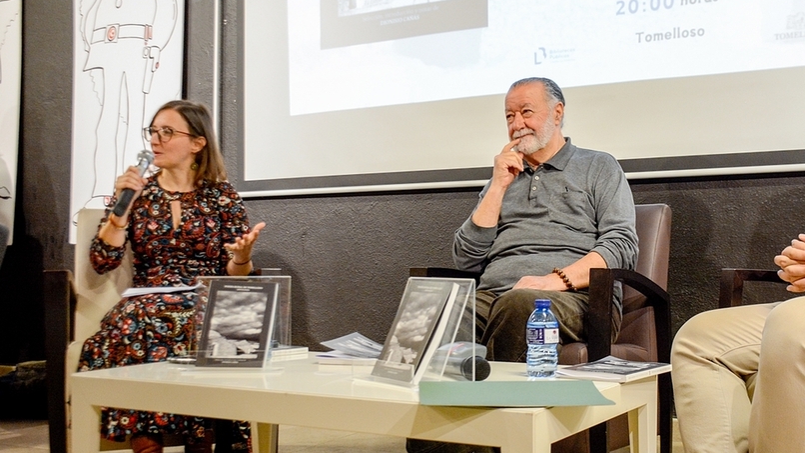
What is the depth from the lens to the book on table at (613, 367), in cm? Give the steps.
Opposite edges: (558, 365), (665, 372)
Real size across the line of sight ≈ 20.3 cm
Size in the image = √((665 - 558)² + (372 - 365)²) = 107 px
Focal length ≈ 830 px
Depth = focal length × real size / size in the image = 830 × 20.3 / 107 = 157.5 cm
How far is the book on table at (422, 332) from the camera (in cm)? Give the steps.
Opposite edges: (448, 278), (406, 386)
Real size across the line of sight ≈ 20.5 cm
Size in the image = √((448 - 406)² + (386 - 278)²) = 116 px
Depth = focal length × real size / size in the image = 830 × 20.5 / 116 = 146.7 cm
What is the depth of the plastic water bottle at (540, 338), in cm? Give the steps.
Opposite edges: (542, 298), (542, 377)
Real size across the line of sight ≈ 15.0 cm
Size in the image = 377 - 298 = 79 px
Depth = focal length × real size / size in the image = 830 × 15.0 / 79 = 157.6 cm
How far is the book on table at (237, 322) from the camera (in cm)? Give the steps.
Opposite edges: (237, 280), (237, 367)
Real size across the line of sight ≈ 18.2 cm
Size in the image = 367 - 280 = 87 px
Depth = focal length × real size / size in the image = 830 × 18.2 / 87 = 173.6 cm
